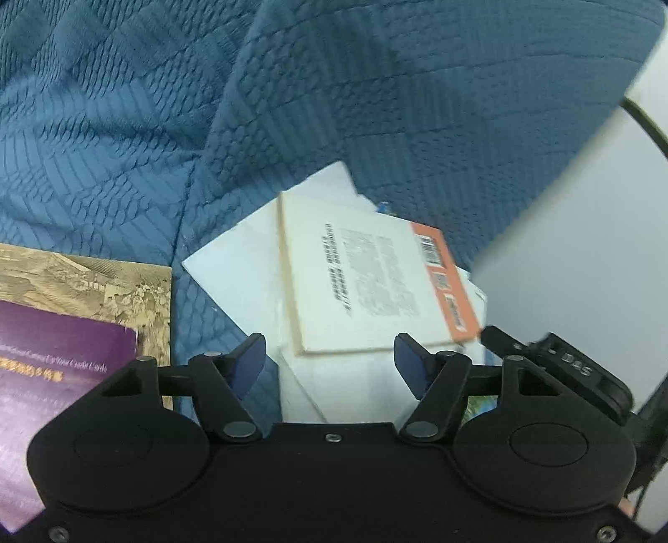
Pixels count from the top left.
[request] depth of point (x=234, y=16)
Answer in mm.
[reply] approximately 179 mm
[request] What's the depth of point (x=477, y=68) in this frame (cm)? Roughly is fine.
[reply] approximately 20 cm
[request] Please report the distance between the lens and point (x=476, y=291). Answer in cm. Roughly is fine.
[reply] approximately 38 cm
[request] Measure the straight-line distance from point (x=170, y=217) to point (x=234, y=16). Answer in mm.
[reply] approximately 170 mm
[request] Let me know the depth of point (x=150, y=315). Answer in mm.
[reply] approximately 179 mm
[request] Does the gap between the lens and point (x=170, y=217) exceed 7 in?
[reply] yes
